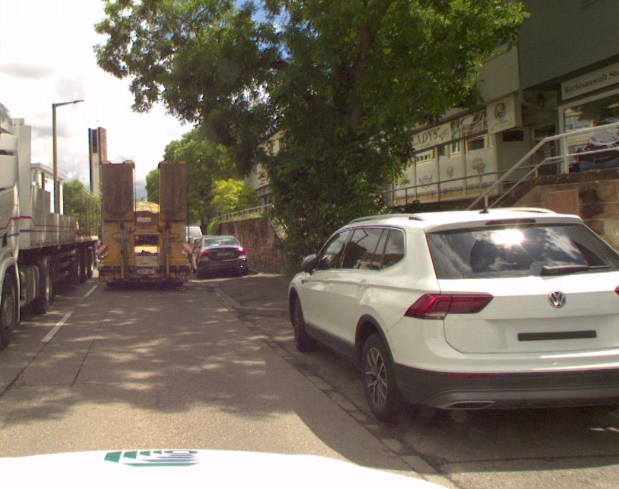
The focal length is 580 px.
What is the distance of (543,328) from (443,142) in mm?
15870

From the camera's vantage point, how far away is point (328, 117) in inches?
531

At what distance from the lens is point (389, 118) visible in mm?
11919

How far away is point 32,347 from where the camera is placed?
284 inches

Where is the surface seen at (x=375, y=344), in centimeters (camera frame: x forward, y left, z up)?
(505, -48, -81)

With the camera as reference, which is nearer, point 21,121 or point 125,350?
point 125,350

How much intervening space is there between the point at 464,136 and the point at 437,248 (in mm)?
14739

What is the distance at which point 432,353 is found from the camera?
433cm

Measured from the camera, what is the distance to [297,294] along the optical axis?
7.41 meters

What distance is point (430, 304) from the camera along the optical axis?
14.2 feet

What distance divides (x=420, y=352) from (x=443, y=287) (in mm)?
473

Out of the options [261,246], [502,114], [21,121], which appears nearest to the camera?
[21,121]

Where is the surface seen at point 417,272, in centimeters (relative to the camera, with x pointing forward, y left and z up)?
(458, -73, -20)

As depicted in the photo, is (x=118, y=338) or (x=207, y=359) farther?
(x=118, y=338)

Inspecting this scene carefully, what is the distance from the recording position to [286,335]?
8.74m

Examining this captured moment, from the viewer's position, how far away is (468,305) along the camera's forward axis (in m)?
4.32

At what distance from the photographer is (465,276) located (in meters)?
4.40

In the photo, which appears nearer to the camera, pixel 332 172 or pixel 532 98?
pixel 332 172

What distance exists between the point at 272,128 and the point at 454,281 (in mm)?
10079

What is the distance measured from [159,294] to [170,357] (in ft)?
24.7

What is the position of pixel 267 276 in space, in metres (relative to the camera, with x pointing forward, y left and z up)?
(17.86, 1.34, -0.96)

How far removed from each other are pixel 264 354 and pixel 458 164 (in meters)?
13.4

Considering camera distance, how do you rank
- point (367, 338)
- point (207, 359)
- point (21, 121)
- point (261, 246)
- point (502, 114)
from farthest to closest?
point (261, 246) > point (502, 114) > point (21, 121) > point (207, 359) > point (367, 338)
